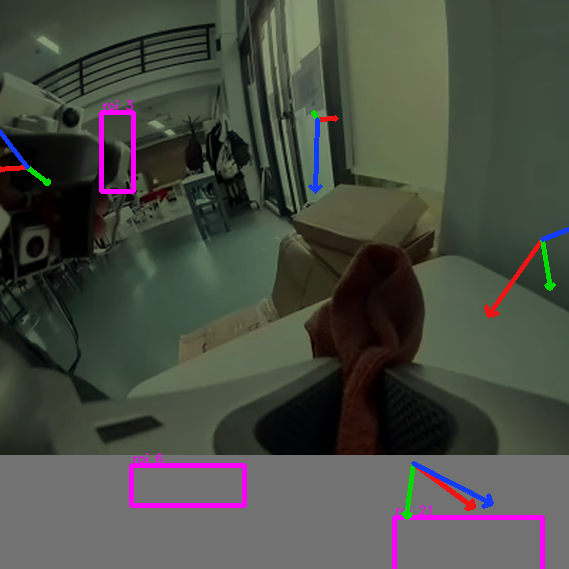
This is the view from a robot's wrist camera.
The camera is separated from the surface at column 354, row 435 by 7.0 centimeters.
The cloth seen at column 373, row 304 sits 9.2 centimeters from the camera.
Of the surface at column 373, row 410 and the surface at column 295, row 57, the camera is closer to the surface at column 373, row 410.
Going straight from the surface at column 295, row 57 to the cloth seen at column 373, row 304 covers 198.0 centimeters.
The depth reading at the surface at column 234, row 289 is 179.7 centimeters.
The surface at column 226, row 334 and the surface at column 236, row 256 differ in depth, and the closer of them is the surface at column 226, row 334.
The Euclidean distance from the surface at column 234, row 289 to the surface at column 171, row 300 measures 62.4 centimeters.
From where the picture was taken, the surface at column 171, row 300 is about 188.1 centimeters away.
